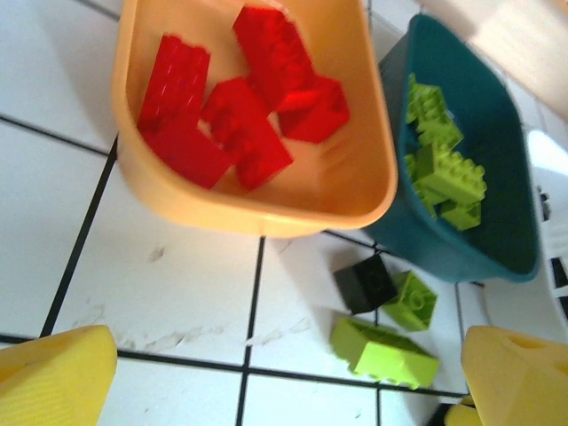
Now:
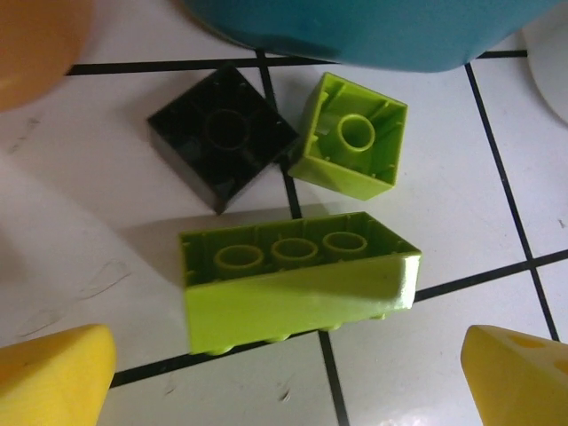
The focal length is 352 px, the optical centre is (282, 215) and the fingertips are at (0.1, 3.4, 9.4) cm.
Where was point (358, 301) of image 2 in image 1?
[410, 374]
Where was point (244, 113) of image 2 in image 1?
[380, 275]
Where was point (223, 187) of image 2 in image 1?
[370, 305]
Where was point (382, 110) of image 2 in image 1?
[428, 293]
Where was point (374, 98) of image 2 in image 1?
[426, 287]
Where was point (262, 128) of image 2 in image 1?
[386, 285]
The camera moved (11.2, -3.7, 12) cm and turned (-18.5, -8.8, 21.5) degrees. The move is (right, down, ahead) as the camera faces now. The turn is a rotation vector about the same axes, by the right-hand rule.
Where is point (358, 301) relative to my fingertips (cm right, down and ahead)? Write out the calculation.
Match in image 1: (410, 374)
Lens distortion: small
With the camera's turn undone = (410, 374) rotated by (18.5, 8.8, -21.5) degrees = (494, 193)
Shift in x = 494 - 358 = 136 px
Pixels from centre = 494 - 282 = 212 px
Depth = (focal length × move right - pixels from centre × move ahead) / shift = (352 × 11.2 - 212 × 12) / 136 = (3942.4 - 2544) / 136 = 1398.4 / 136 = 10.3 cm
Right of the camera = (x - centre x) × depth / focal length = (358 - 282) × 10.3 / 352 = 2.2 cm
Down from the camera = (y - centre y) × depth / focal length = (301 - 215) × 10.3 / 352 = 2.5 cm
From the fingertips = (right, down, depth) - fingertips = (2.2, 2.5, 10.3) - (0.1, 3.4, 9.4) = (2.1, -0.9, 0.9) cm
Between the fingers? maybe
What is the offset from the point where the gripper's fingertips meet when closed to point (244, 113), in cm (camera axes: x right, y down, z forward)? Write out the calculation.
Match in image 1: (380, 275)
Lens distortion: small
With the camera's turn undone = (380, 275) rotated by (18.5, 8.8, -21.5) degrees = (437, 109)
Shift in x = 437 - 244 = 193 px
Pixels from centre = 437 - 282 = 155 px
Depth = (focal length × move right - pixels from centre × move ahead) / shift = (352 × 11.2 - 155 × 12) / 193 = (3942.4 - 1860) / 193 = 2082.4 / 193 = 10.8 cm
Right of the camera = (x - centre x) × depth / focal length = (244 - 282) × 10.8 / 352 = -1.2 cm
Down from the camera = (y - centre y) × depth / focal length = (113 - 215) × 10.8 / 352 = -3.1 cm
From the fingertips = (right, down, depth) - fingertips = (-1.2, -3.1, 10.8) - (0.1, 3.4, 9.4) = (-1.3, -6.5, 1.4) cm
Between the fingers? no
